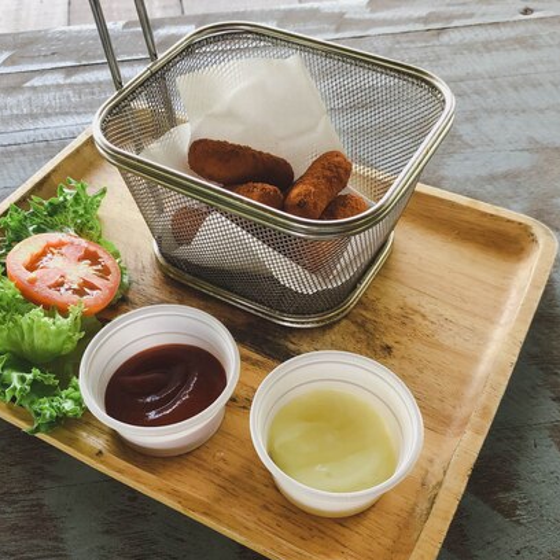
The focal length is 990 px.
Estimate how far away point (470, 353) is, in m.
0.420
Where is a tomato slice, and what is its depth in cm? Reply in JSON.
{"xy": [63, 272], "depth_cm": 42.4}
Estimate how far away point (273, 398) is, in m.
0.378
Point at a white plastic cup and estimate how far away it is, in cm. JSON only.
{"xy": [352, 383], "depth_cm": 38.6}
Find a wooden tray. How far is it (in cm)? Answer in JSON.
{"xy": [394, 324], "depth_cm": 43.3}
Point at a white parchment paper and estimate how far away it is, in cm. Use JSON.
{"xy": [262, 126], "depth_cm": 46.8}
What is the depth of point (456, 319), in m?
0.433
